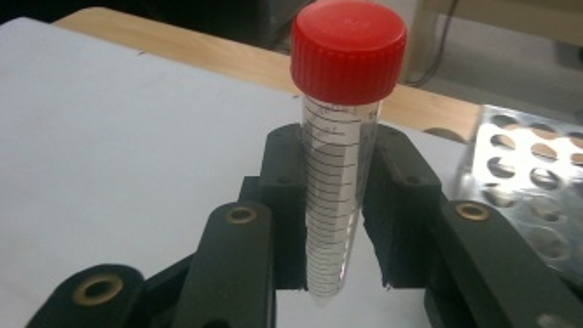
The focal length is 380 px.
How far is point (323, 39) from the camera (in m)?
0.061
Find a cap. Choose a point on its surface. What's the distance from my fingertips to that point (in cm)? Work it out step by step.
Where the fingertips would meet: pixel (336, 182), depth: about 11.2 cm
Cap: pixel (349, 34), depth: about 6.2 cm
Ahead = object depth - fingertip depth = 6.2 - 11.2 = -5.0 cm
Right of the fingertips: about -0.2 cm
Down from the fingertips: about -2.7 cm
Distance = sqrt(ahead^2 + right^2 + down^2) = sqrt((-5.0)^2 + (-0.2)^2 + (-2.7)^2) = 5.7 cm
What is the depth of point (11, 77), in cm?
39.8
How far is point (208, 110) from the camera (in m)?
0.370
